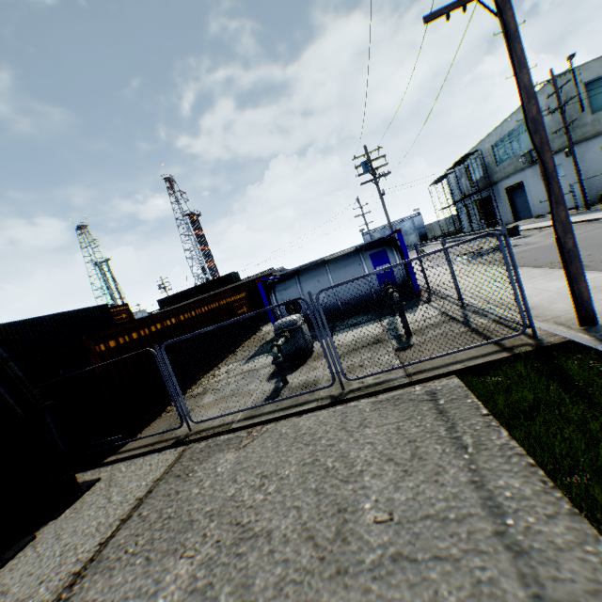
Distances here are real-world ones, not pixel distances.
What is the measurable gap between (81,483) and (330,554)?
4913mm

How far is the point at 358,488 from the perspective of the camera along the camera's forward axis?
9.44 feet

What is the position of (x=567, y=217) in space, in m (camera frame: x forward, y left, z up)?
(5.17, -4.58, 1.43)

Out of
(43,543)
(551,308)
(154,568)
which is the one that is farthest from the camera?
(551,308)

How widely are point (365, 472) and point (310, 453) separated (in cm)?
84

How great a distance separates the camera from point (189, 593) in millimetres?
2424

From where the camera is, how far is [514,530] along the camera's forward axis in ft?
6.66

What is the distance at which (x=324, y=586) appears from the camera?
6.92ft

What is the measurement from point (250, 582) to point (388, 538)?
1116mm

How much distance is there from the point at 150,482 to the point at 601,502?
5.15m

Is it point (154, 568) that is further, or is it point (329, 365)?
point (329, 365)

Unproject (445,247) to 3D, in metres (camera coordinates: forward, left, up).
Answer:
(5.64, -2.71, 1.00)

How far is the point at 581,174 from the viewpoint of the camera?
2294 cm

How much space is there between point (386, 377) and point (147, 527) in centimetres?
461

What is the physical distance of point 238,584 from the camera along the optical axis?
2350 millimetres

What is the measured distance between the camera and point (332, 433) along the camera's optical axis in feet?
13.0

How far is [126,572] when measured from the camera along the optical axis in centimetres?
287

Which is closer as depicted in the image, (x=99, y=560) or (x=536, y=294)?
(x=99, y=560)

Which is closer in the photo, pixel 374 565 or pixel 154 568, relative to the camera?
pixel 374 565

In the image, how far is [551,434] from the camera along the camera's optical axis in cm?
339

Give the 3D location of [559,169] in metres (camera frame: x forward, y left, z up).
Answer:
(25.02, -21.46, 10.91)

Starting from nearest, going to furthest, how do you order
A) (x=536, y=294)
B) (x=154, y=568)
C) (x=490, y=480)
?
(x=490, y=480), (x=154, y=568), (x=536, y=294)

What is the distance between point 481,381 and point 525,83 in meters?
5.00
